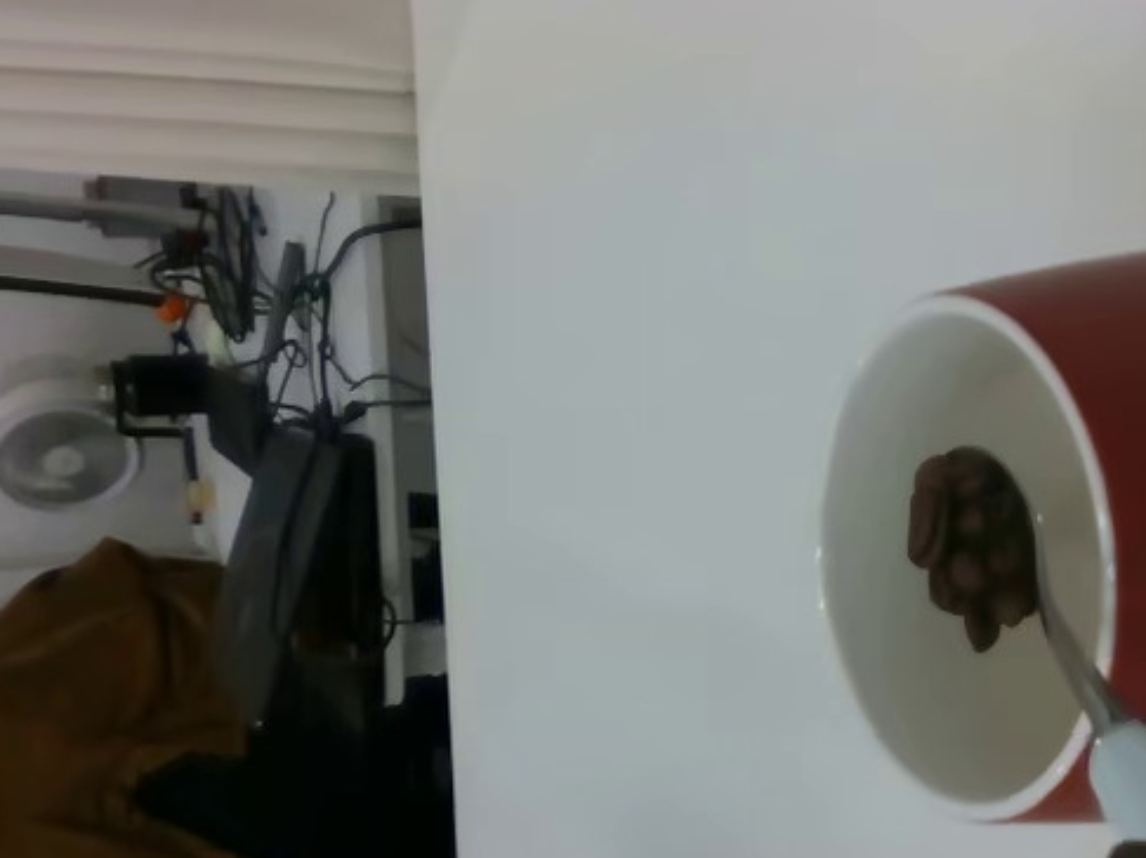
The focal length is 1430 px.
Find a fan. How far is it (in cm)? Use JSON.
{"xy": [55, 451], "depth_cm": 236.3}
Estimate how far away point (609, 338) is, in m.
0.55
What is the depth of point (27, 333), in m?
2.32
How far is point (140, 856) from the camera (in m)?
1.91
